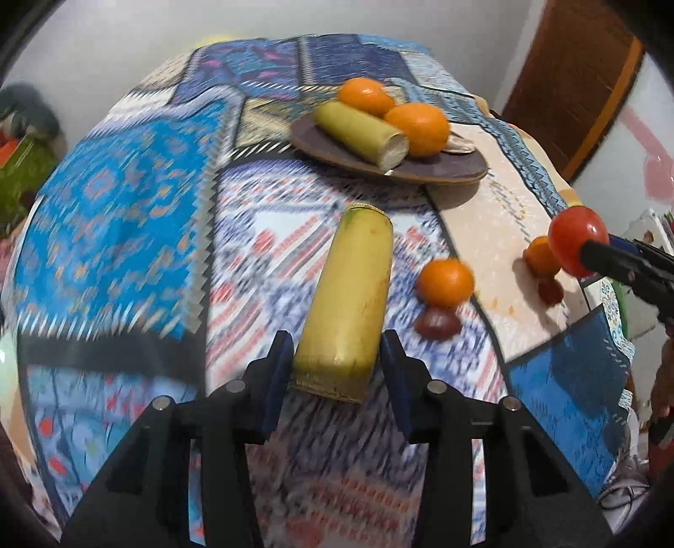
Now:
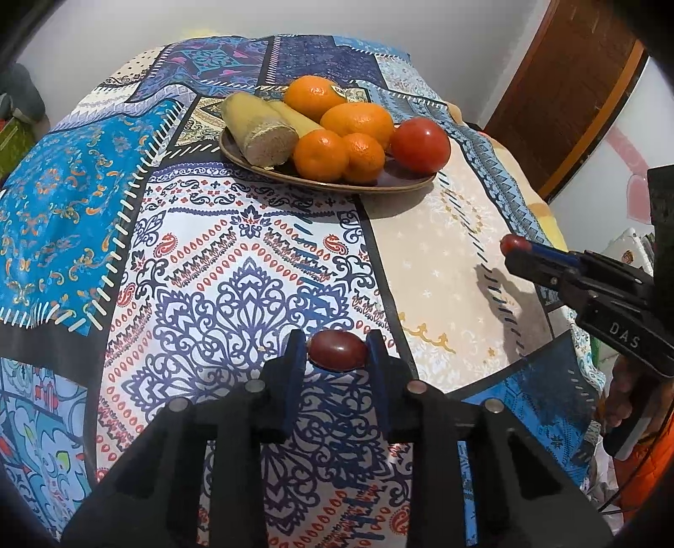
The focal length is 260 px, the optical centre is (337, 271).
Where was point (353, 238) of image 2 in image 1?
[430, 228]
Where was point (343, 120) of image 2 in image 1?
[407, 122]
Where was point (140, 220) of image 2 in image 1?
[221, 220]
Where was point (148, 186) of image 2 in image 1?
[221, 186]
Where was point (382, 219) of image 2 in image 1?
[449, 210]
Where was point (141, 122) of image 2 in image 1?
[191, 125]
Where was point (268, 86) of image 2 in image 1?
[310, 86]
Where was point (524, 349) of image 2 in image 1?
[568, 320]
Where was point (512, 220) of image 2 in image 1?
[549, 206]
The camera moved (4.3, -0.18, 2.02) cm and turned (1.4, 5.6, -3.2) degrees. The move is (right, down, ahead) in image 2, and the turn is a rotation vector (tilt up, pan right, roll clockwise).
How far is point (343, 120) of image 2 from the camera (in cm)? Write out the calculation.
In image 1: (407, 122)
Lens distortion: too large to triangulate
Depth by eye ≈ 17.9 cm
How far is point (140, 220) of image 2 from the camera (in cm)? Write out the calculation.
In image 1: (221, 220)
Lens distortion: too large to triangulate
Depth by eye ≈ 14.2 cm
